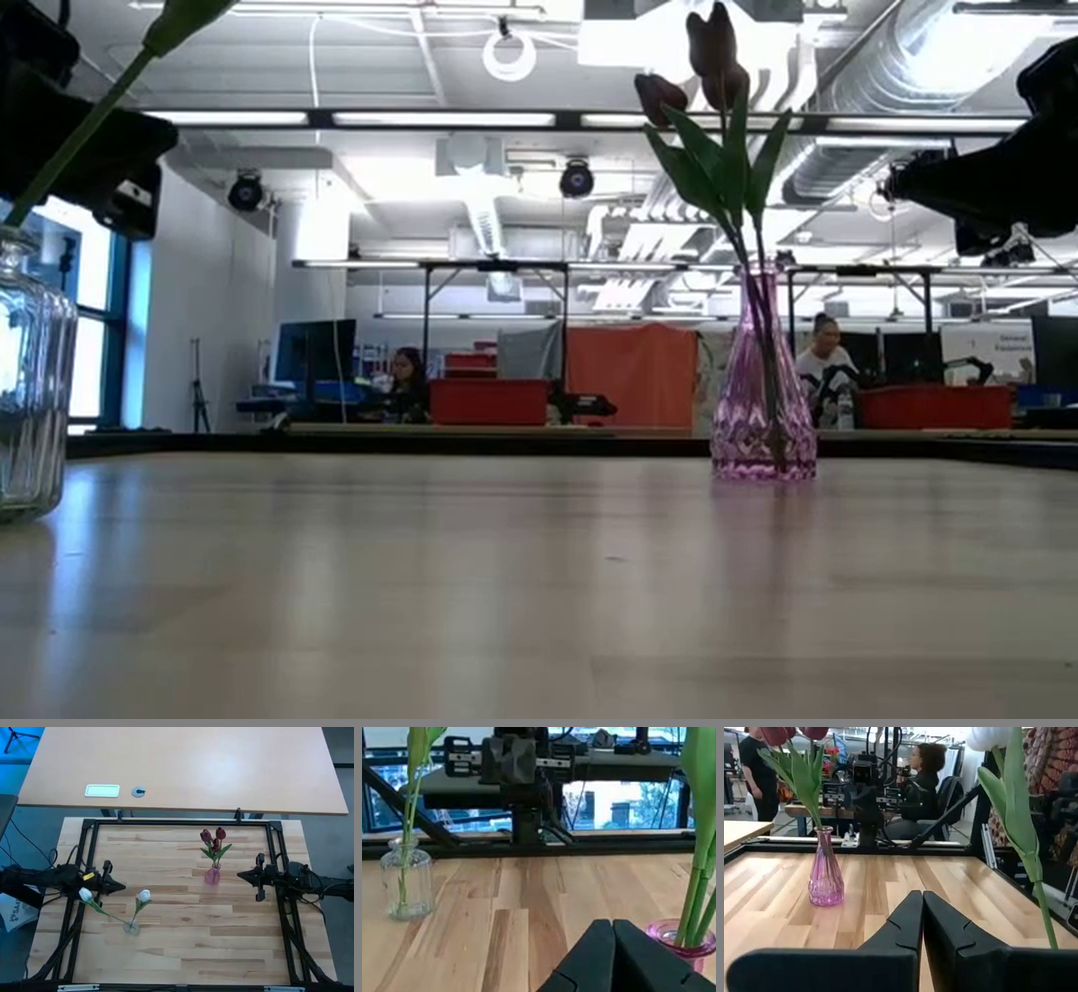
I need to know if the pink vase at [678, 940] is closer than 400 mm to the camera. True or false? True
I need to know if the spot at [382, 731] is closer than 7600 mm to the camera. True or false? True
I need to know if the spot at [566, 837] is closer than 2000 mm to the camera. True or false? True
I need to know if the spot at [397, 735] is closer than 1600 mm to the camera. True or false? False
